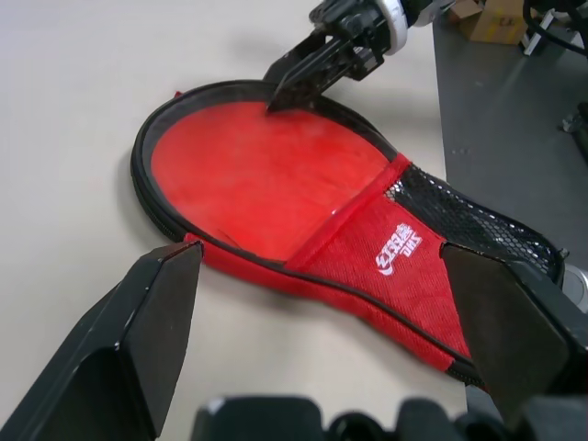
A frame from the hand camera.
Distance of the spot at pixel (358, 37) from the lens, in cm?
It's about 25.3 cm away.
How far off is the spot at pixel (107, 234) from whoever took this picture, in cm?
The spot at pixel (107, 234) sits about 20.2 cm away.
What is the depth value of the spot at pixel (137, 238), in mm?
The camera is 201 mm from the spot at pixel (137, 238).
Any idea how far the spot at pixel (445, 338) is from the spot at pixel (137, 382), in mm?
roughly 152 mm
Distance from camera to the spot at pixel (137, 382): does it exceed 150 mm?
no
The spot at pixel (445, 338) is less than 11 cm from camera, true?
no
